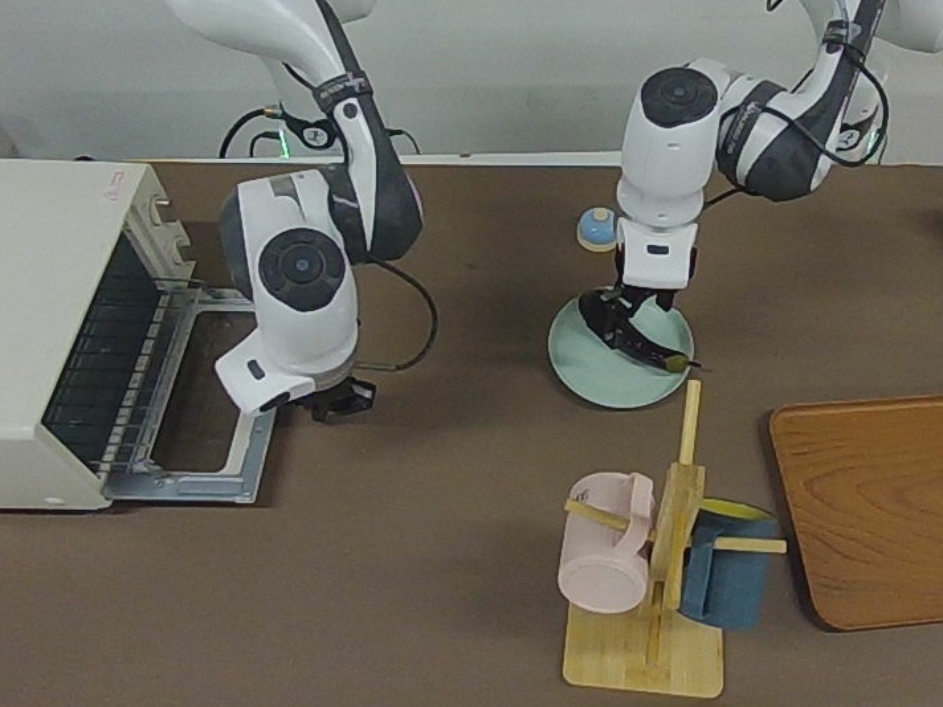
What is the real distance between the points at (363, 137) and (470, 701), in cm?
55.8
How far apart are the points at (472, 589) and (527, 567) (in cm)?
6.3
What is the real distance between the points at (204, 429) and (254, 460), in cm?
10.0
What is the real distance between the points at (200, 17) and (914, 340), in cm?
89.6
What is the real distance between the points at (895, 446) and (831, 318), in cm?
19.6
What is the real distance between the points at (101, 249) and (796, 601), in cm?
83.1
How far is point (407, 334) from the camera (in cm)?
105.8
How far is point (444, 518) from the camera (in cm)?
91.8
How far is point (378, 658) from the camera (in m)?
0.828
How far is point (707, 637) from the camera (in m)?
0.834
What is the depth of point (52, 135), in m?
1.933
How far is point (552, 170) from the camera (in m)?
1.240
